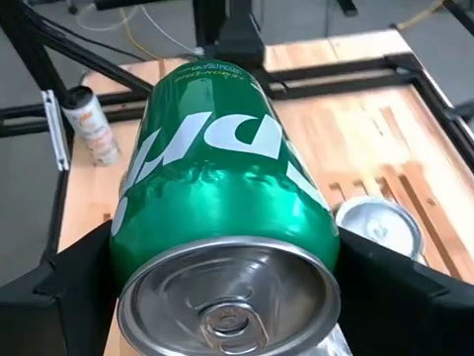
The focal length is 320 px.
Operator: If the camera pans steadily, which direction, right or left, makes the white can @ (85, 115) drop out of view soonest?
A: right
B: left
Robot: A
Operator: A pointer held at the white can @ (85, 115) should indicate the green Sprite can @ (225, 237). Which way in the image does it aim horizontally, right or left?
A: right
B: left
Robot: A
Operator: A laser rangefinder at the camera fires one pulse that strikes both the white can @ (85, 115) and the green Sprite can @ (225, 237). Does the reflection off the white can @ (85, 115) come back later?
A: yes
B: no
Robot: A
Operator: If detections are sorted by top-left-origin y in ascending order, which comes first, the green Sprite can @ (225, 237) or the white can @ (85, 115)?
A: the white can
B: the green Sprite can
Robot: A
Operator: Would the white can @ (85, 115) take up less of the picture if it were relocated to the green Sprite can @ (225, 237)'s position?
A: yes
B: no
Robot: B
